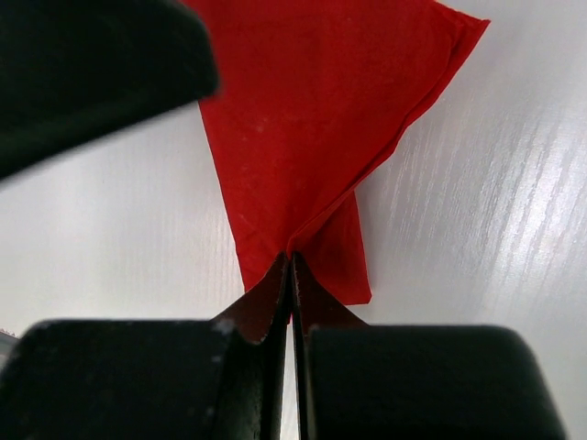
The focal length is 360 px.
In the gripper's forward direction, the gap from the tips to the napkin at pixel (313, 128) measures 3.6 centimeters.
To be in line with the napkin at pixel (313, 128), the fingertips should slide 1.0 centimeters right.
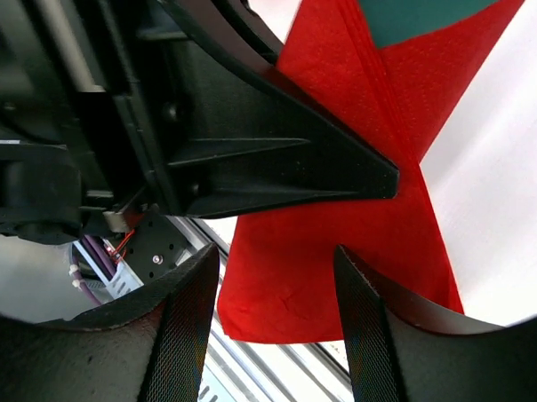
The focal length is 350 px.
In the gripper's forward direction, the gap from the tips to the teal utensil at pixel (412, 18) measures 1.3 centimeters.
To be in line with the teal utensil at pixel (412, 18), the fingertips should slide 3.7 centimeters right.
